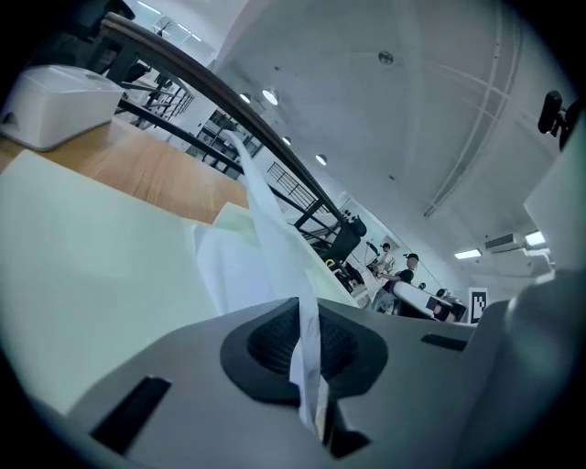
If I'm looking through this camera, how far away is the point at <211, 190>? In feet, please.
Answer: around 1.1 feet
In terms of distance from the camera, does the point at <221, 308> exceed the point at <412, 164>? Yes or no?
Answer: no
The point at <371, 147> and the point at <221, 308>: distance? In feet, please.
Answer: around 17.1 feet
How much distance lies between the point at <412, 164> and the point at <270, 119>, point to point? In feet, please.
Answer: around 18.9 feet
Let me know the depth of the point at <371, 147>. In feet, please.
Answer: around 12.2 feet
Compute the depth of the point at <365, 174> in camera coordinates. In feet, please.
Answer: around 16.4 feet
What's the range from the camera to the point at <385, 220>? In feet, please.
Answer: around 15.7 feet
Report the depth value at the point at <270, 119>. In feet, please.
Answer: around 16.6 feet
